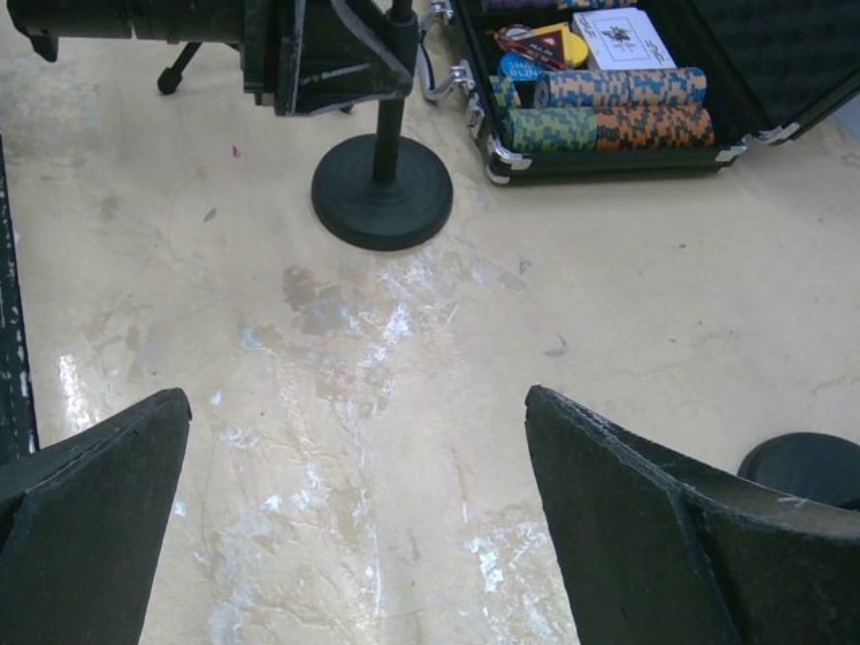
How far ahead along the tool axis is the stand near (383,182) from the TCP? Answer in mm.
about 299 mm

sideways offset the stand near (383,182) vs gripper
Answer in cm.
2.0 cm right

